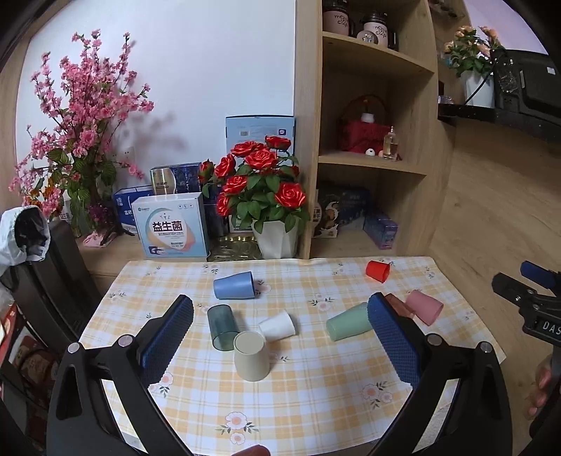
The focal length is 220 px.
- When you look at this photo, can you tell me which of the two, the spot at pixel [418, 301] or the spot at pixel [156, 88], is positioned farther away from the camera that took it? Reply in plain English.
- The spot at pixel [156, 88] sits farther back.
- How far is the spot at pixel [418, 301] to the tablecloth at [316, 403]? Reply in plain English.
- Roughly 38.6 cm in a straight line.
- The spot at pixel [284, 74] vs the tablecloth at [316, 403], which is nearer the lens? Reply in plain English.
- The tablecloth at [316, 403], I think.
